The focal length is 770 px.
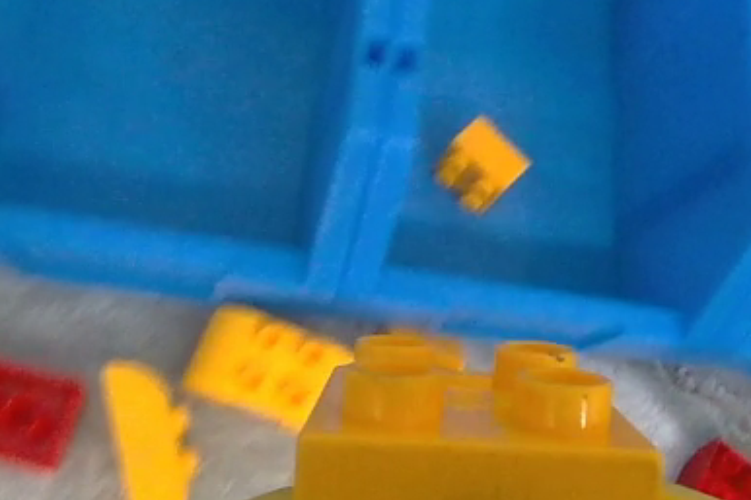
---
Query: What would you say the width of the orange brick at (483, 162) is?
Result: roughly 3.5 centimeters
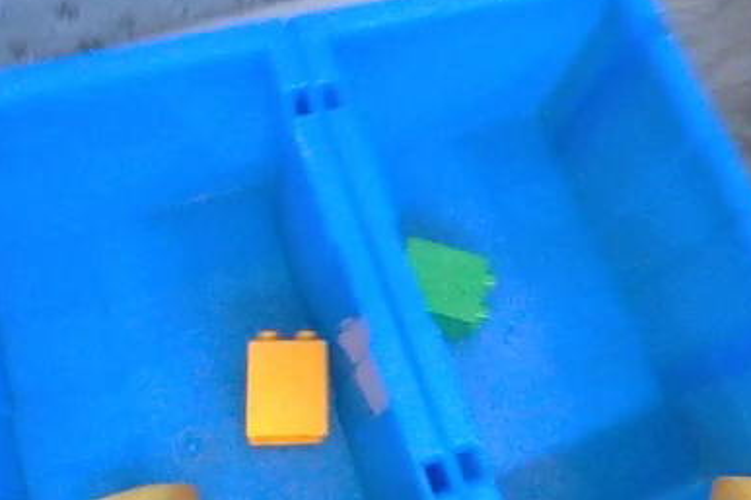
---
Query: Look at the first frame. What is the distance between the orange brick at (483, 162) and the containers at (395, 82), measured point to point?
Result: roughly 10.0 centimeters
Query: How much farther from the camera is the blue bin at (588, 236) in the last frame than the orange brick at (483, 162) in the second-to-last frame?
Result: 6.0 centimeters
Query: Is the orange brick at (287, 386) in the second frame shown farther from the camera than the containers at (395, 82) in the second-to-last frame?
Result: yes
